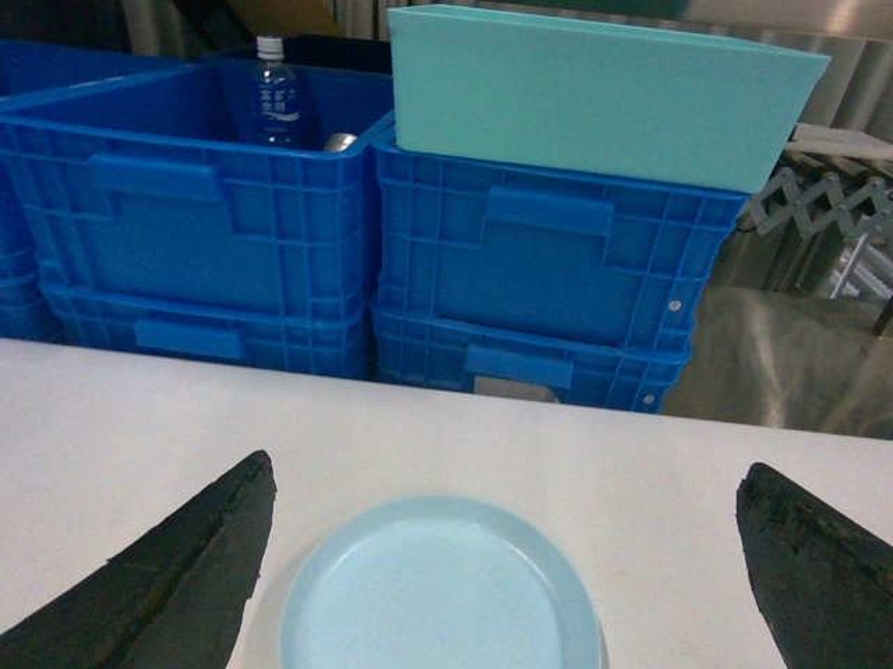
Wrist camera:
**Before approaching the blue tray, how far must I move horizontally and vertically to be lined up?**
0.8 inches left and 9.6 inches down, roughly.

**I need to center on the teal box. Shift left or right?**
I'd say right.

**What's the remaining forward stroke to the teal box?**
The teal box: 14.9 inches.

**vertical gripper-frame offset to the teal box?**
Should be 1.1 inches up.

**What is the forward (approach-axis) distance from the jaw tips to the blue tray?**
Around 6.0 inches to go.

